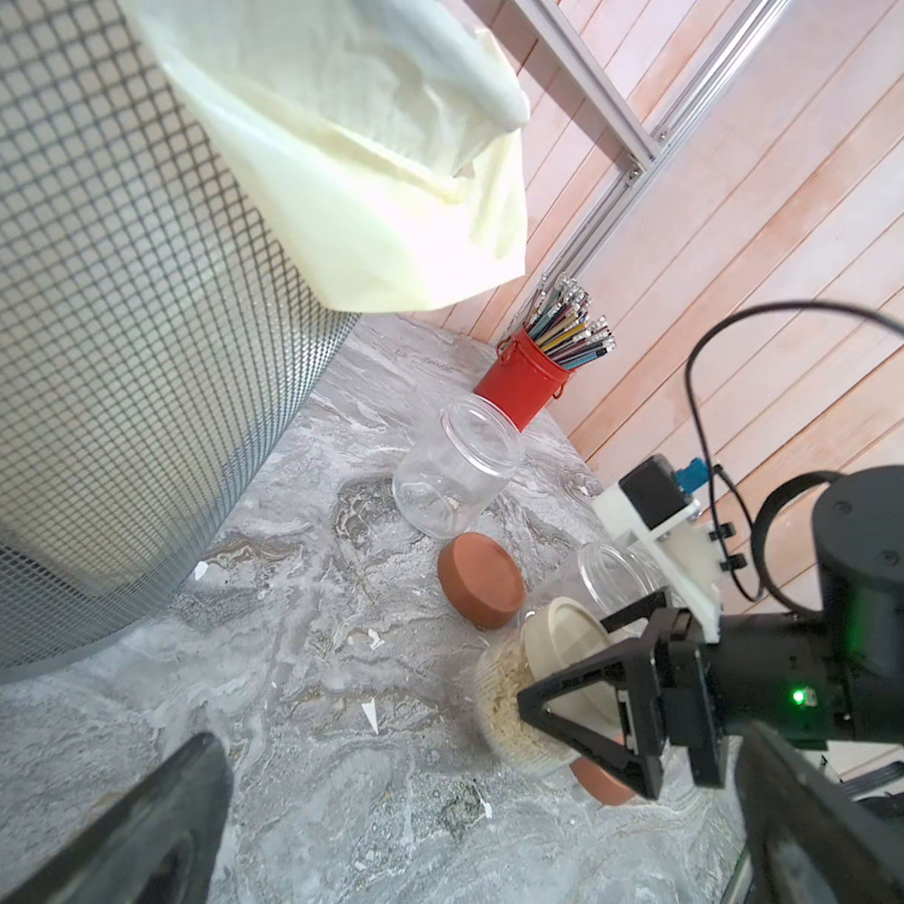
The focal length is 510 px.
### which is farther from the gripper fingertips, the terracotta lid located at (x=478, y=580) or the oatmeal?
a) the terracotta lid b) the oatmeal
a

### Which side should the cream lid located at (x=560, y=637) be moved toward, right or left in this photo, to come in line with the gripper?
a) left b) right
a

